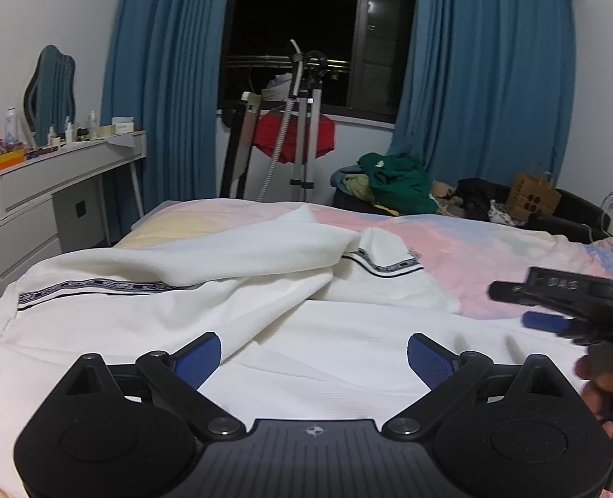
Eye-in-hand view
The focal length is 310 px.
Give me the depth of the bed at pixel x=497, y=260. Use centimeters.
Approximately 62.3 cm
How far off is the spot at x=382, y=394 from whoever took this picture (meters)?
Approximately 0.264 m
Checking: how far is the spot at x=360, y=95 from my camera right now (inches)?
Approximately 72.7 in
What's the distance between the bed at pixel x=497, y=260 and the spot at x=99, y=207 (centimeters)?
Approximately 231.6 cm
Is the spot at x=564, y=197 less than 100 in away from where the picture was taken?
Yes
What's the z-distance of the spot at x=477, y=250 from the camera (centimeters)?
Approximately 63.9 cm
